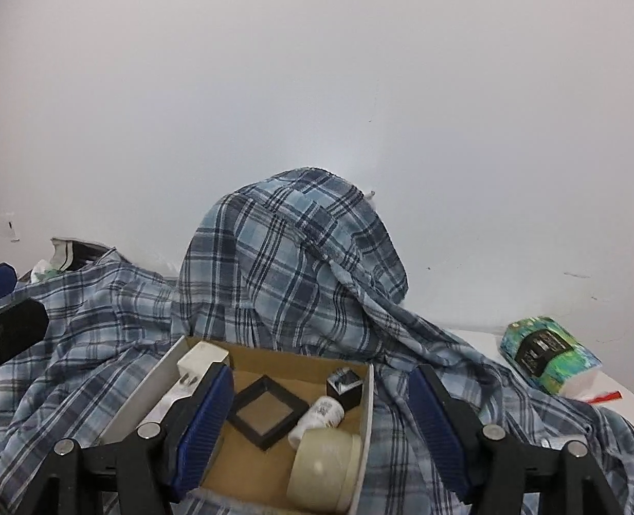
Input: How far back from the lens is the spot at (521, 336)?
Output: 0.354 m.
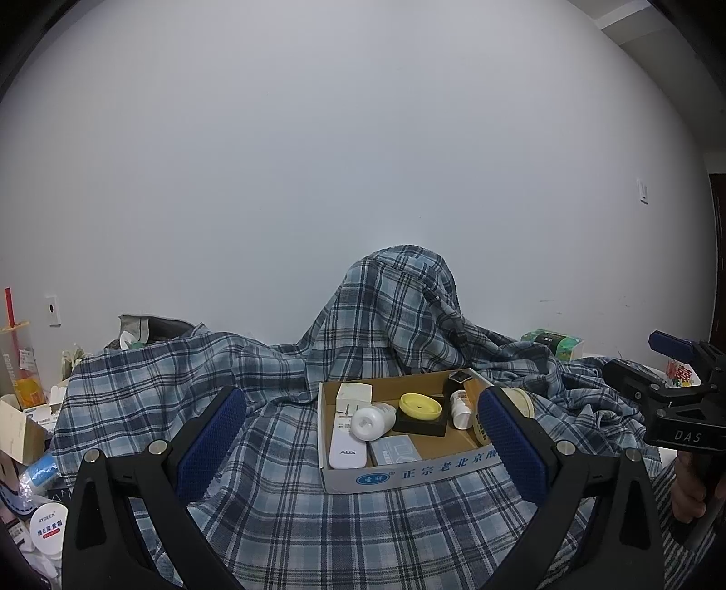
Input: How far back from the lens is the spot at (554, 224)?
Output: 0.571 m.
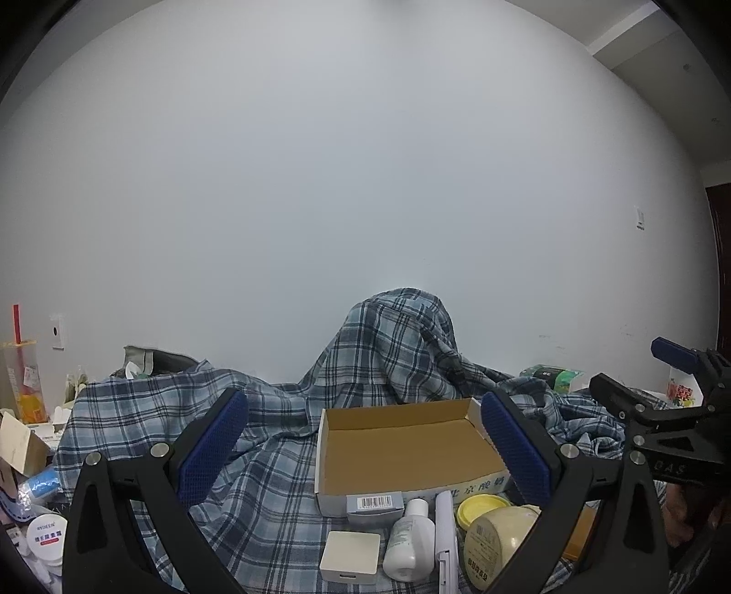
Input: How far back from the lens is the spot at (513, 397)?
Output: 0.416 m.
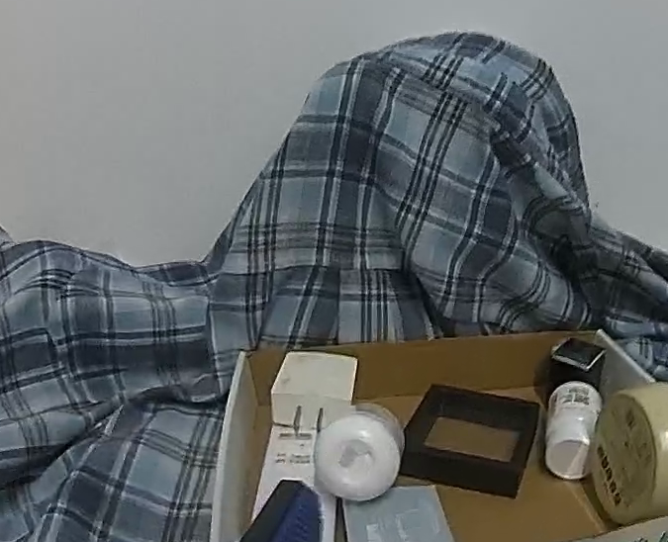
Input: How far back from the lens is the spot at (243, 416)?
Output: 0.338 m.
